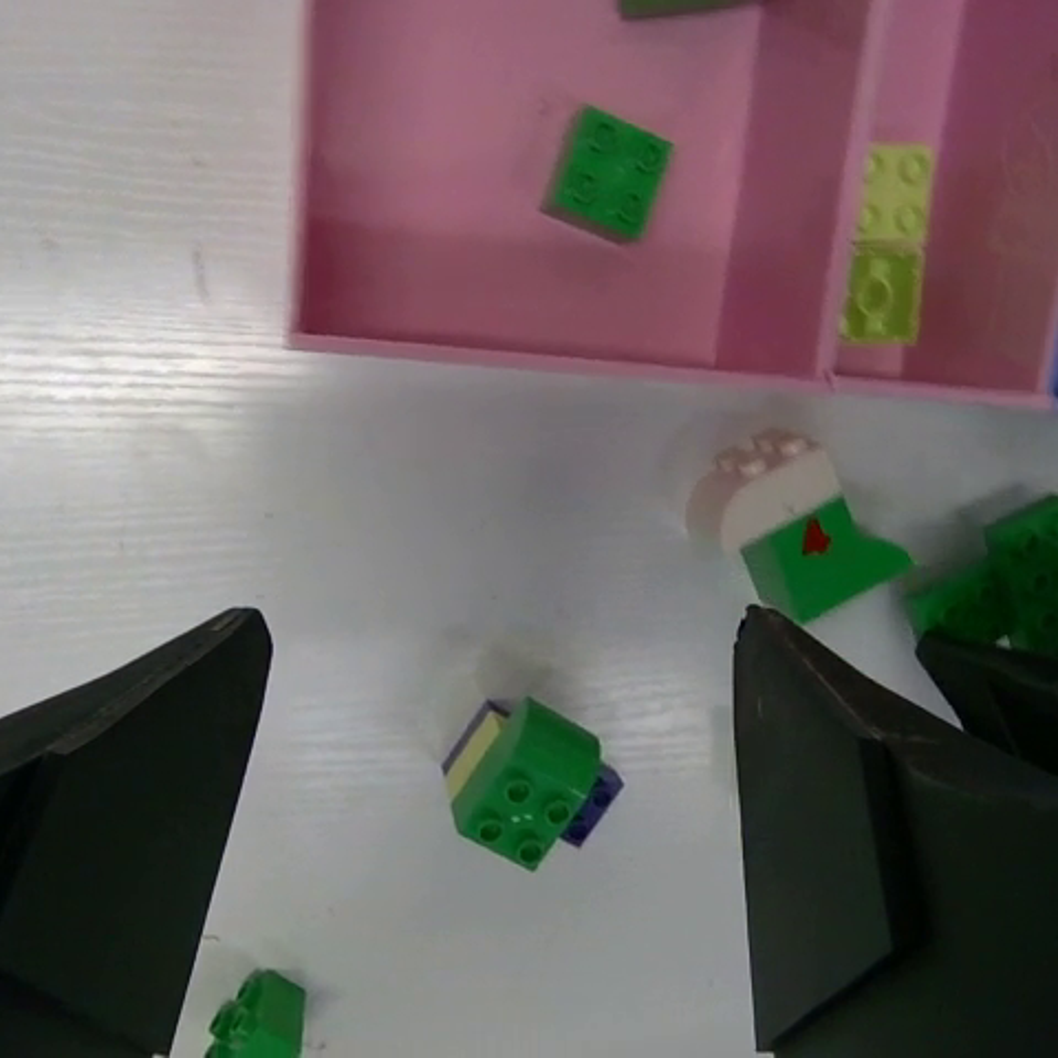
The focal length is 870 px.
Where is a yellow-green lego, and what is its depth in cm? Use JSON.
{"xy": [895, 166], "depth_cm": 28.7}
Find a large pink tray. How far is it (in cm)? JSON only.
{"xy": [441, 100], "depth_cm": 27.7}
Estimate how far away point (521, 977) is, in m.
0.35
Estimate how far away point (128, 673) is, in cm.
11.1
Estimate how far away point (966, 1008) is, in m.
0.06
